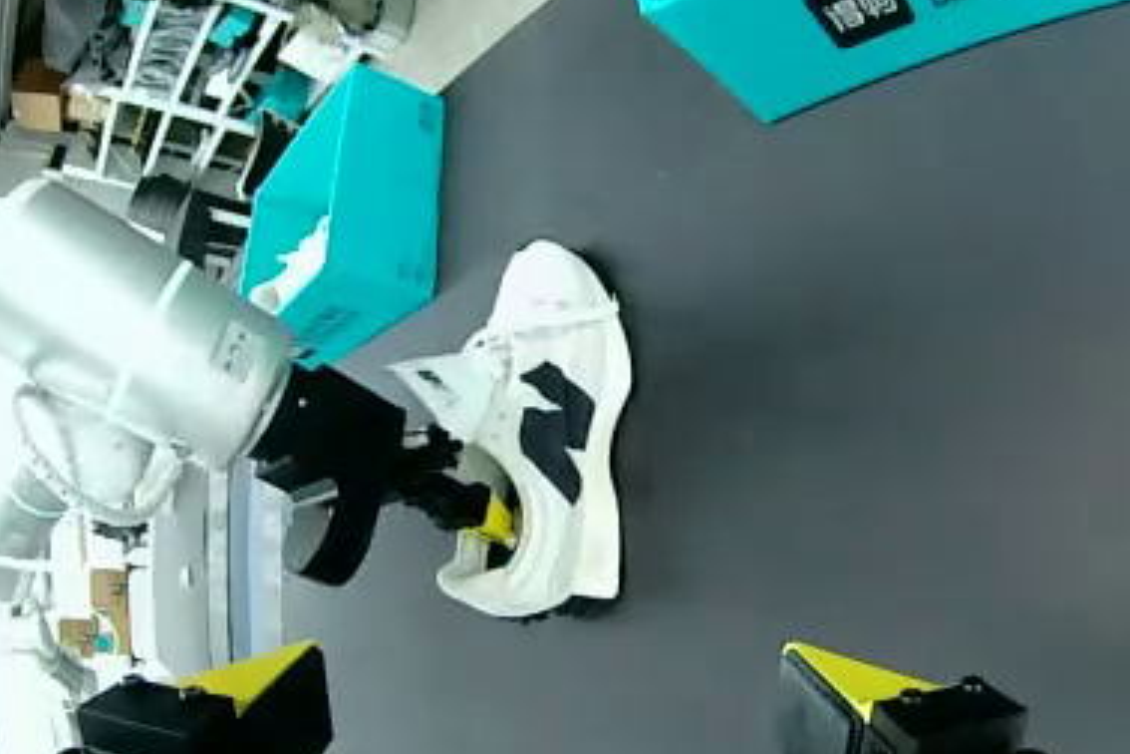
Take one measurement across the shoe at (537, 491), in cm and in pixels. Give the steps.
True size: about 24.6 cm
Edge pixels: (496, 293), (562, 606)
Size in pixels = sqrt((562 - 496)^2 + (606 - 293)^2) = 320 px
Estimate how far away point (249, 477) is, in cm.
121.7
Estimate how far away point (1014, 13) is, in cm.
23.8
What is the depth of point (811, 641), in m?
0.334
